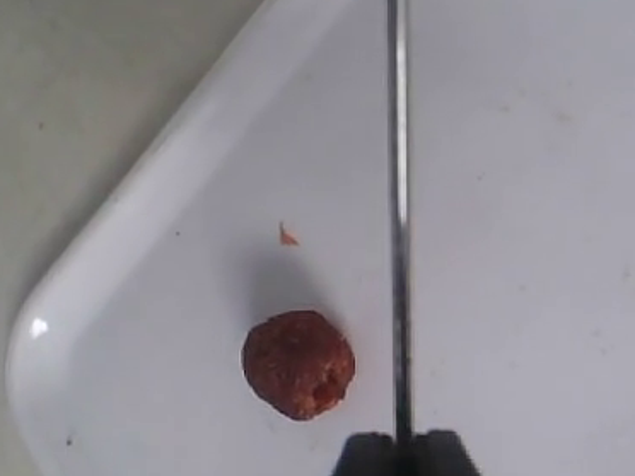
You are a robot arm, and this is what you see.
Tell me the distance from the camera to the surface at [99, 16]. 30.1 centimetres.
Give a pixel on the tray, and its distance along the optical axis in centimeters. [615, 110], 19.5 centimetres
